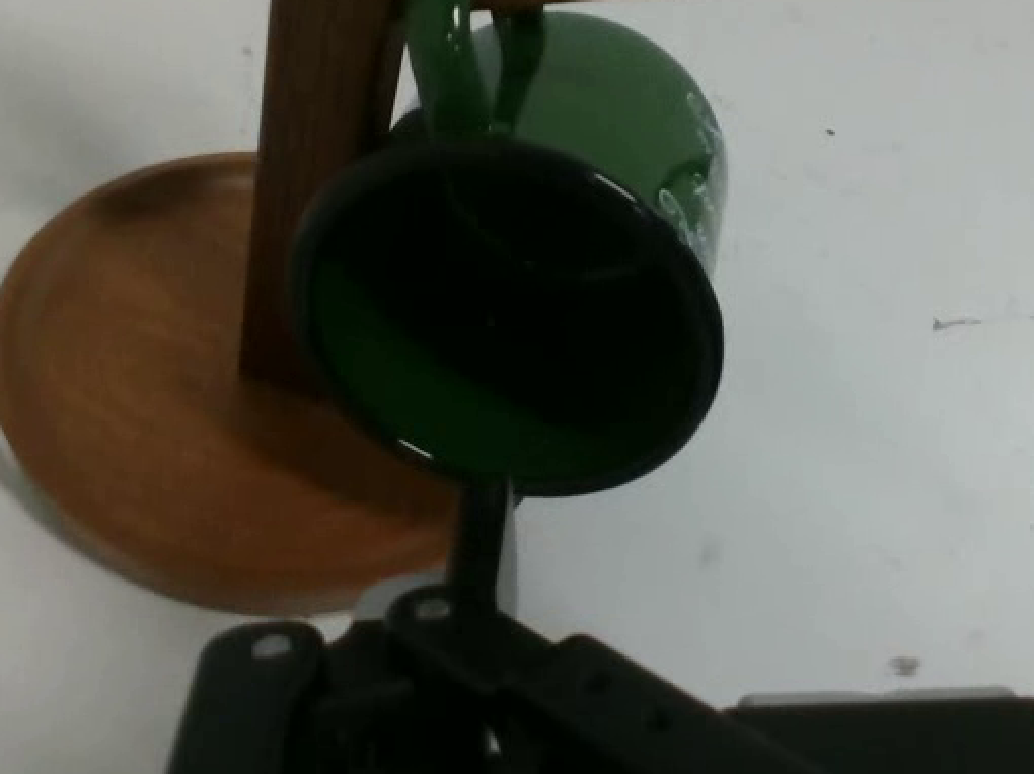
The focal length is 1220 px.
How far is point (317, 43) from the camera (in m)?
0.235
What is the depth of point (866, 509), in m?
0.365
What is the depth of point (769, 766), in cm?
10.0
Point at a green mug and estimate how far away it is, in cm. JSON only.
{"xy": [505, 306], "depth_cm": 29.0}
